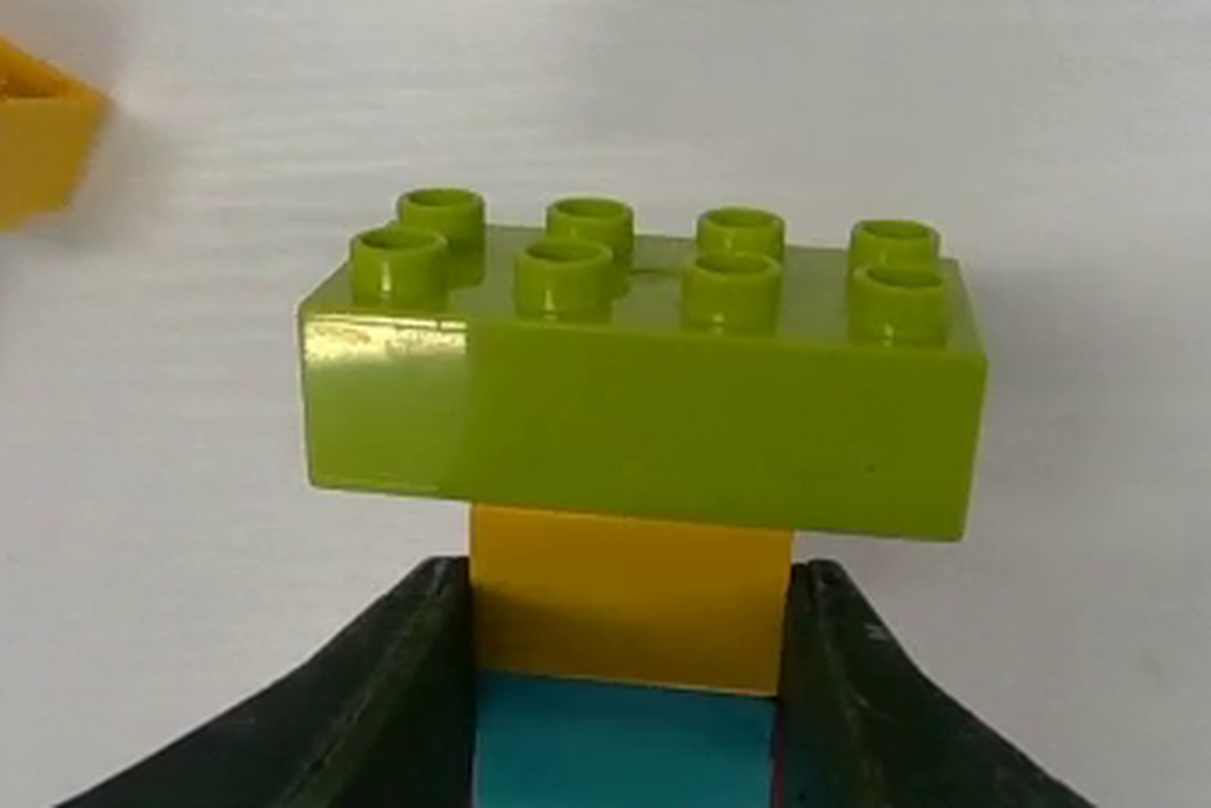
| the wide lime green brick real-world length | 6 centimetres |
